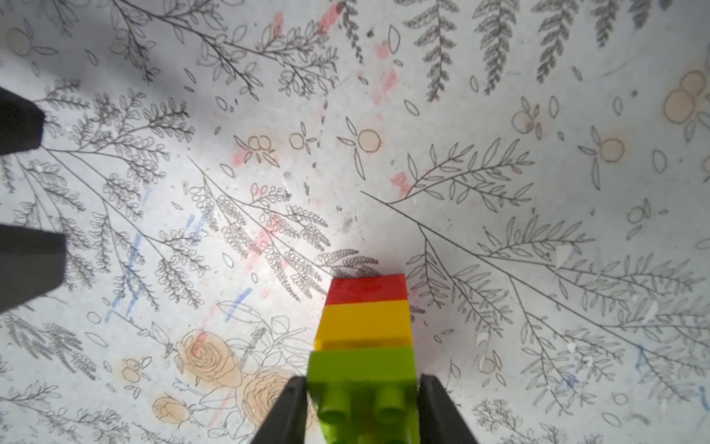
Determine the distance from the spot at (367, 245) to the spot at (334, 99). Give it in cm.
Close to 5.5cm.

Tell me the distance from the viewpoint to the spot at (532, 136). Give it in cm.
The spot at (532, 136) sits about 11.7cm away.

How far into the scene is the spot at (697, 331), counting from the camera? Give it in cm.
The spot at (697, 331) sits about 13.6cm away.

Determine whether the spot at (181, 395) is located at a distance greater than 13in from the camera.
no

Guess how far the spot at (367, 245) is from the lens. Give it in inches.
Its depth is about 5.4in.

